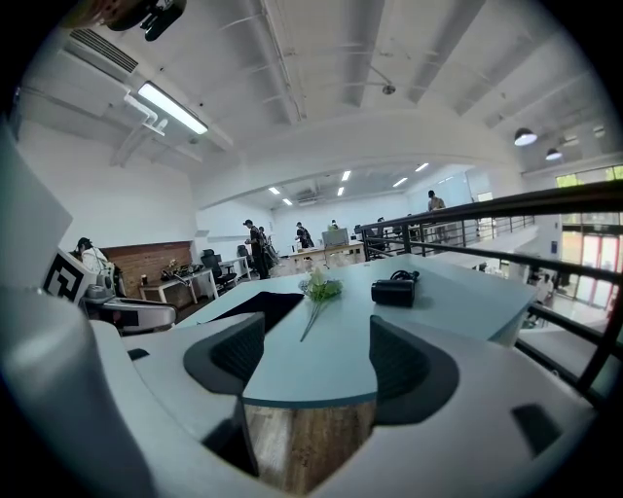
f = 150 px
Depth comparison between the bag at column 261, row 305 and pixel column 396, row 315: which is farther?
the bag at column 261, row 305
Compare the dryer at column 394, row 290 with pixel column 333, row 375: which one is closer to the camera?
pixel column 333, row 375
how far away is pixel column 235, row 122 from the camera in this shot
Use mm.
2079 mm
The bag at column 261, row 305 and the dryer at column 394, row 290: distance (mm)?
464 mm
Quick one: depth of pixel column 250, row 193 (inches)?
111.3 in
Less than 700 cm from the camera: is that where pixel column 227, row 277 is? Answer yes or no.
yes
